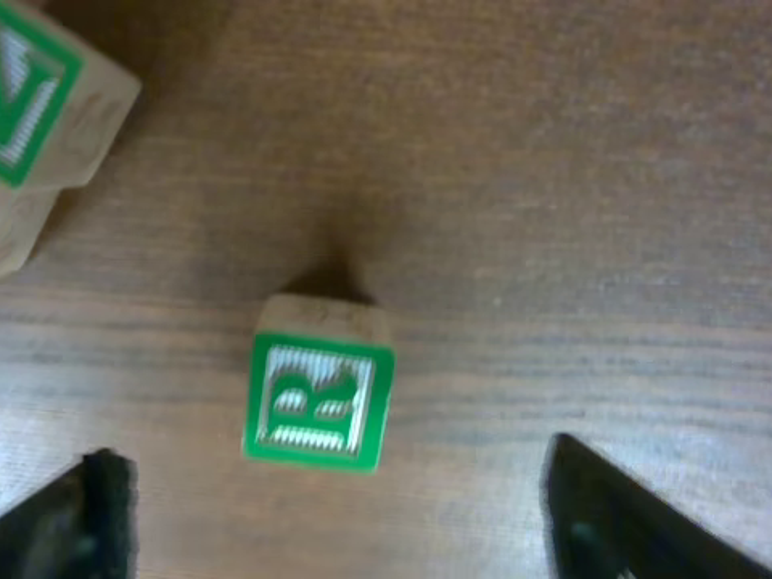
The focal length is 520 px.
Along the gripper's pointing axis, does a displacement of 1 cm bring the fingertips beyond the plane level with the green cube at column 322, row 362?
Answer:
no
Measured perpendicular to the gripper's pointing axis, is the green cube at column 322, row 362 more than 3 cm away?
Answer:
no
